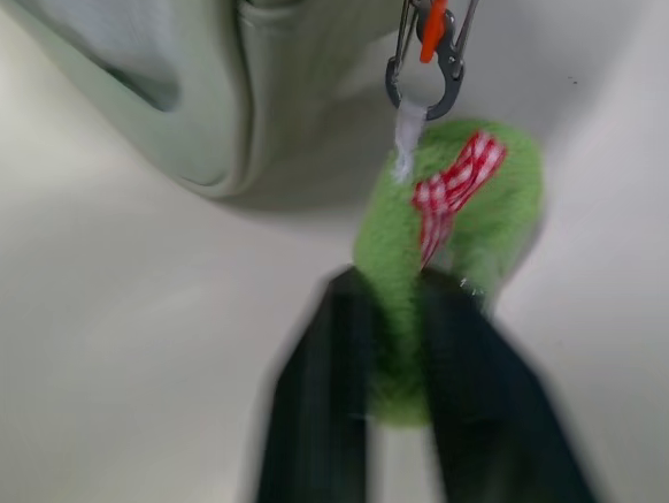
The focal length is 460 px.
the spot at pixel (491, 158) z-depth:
93 mm
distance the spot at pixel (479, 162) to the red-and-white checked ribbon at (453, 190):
8 mm
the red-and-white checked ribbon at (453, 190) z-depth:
91 mm
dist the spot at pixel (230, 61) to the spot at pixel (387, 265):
48 mm
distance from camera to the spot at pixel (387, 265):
86 mm
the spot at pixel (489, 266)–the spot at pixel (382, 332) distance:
42 mm
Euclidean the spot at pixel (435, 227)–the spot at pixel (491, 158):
19 mm
